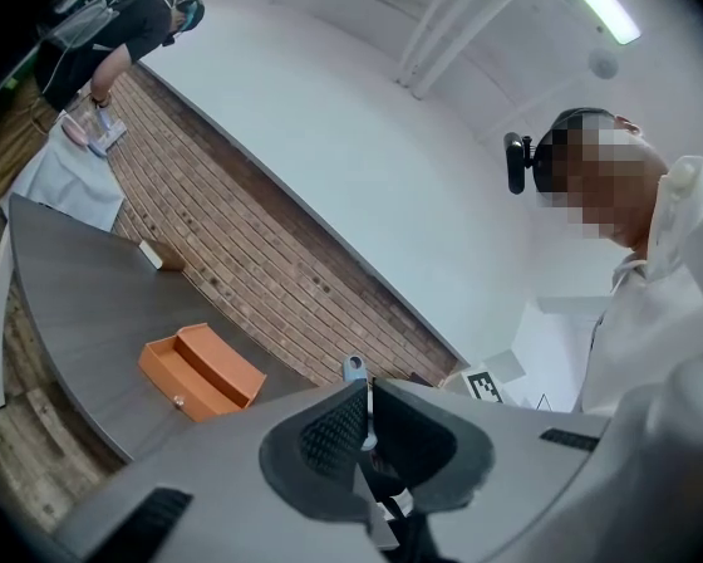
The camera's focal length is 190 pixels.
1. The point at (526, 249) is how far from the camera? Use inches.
53.7 inches
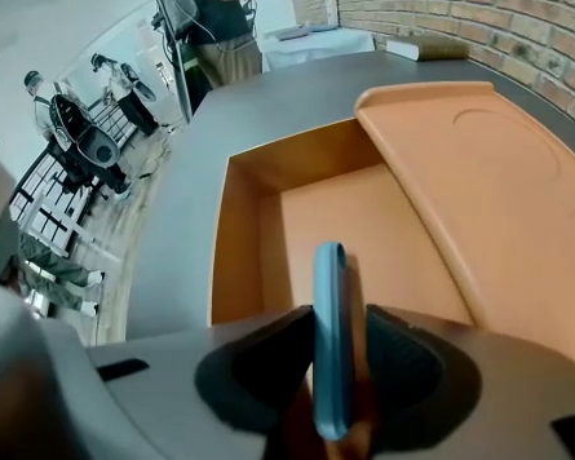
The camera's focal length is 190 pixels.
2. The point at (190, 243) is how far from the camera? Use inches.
7.5 inches
